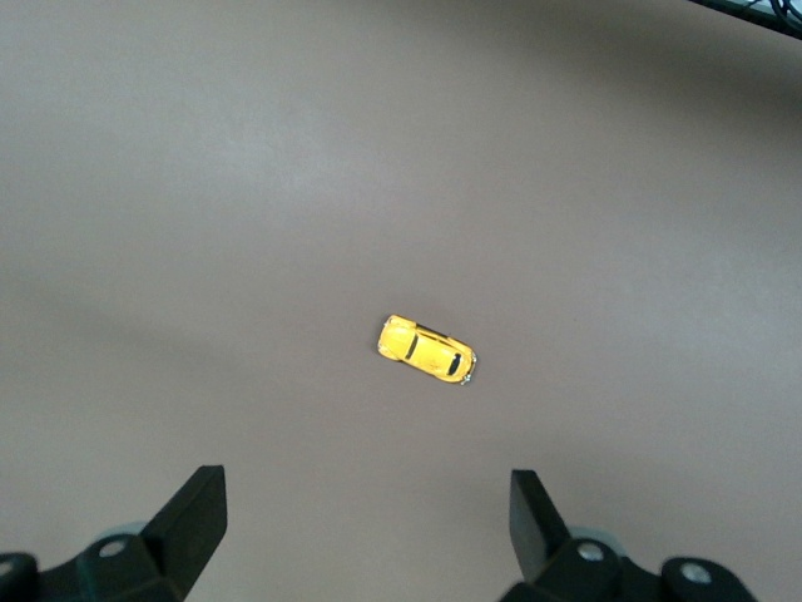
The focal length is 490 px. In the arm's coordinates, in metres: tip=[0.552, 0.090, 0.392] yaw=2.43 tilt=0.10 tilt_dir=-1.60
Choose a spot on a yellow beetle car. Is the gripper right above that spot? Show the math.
Yellow beetle car: at (407, 341)
Spot straight below the gripper: (413, 346)
Offset right in the image ≈ -0.005 m
Offset up in the image ≈ 0.005 m
Image right, in the arm's axes = (cos(yaw), sin(yaw)) = (cos(2.43), sin(2.43)) = (-0.757, 0.653)
Image up, in the arm's axes = (-sin(yaw), cos(yaw)) = (-0.653, -0.757)
Move = offset right × image right + offset up × image up = -0.005 × (-0.757, 0.653) + 0.005 × (-0.653, -0.757) = (0.001, -0.007) m
New position = tip + move = (0.552, 0.090) + (0.001, -0.007) = (0.553, 0.083) m
Distance to move = √(0.001² + (-0.007)²) = 0.007 m
Lined up (within 0.02 m)? 0.007 < 0.02, so yes
